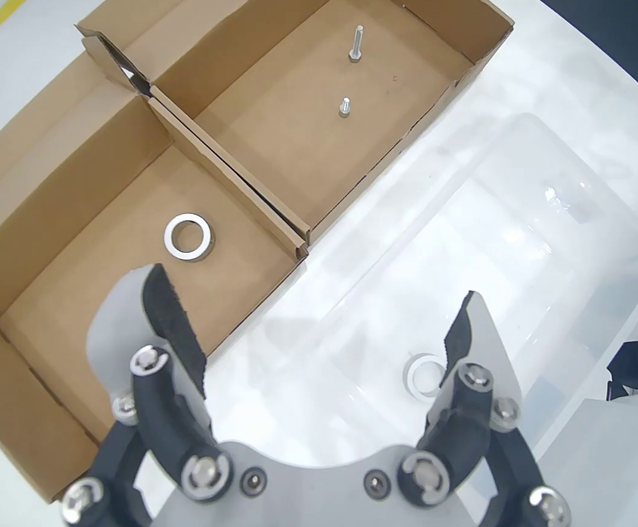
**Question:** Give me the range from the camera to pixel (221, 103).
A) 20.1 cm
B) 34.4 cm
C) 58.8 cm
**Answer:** B)

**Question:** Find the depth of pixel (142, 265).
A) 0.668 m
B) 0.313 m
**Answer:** B)

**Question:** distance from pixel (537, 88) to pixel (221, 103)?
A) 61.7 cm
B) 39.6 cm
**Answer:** B)

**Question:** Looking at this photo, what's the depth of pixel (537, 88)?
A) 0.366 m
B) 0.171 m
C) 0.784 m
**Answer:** A)

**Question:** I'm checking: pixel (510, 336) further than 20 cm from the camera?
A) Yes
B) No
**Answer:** A)

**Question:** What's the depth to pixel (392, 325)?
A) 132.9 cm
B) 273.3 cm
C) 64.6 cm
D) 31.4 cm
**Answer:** D)

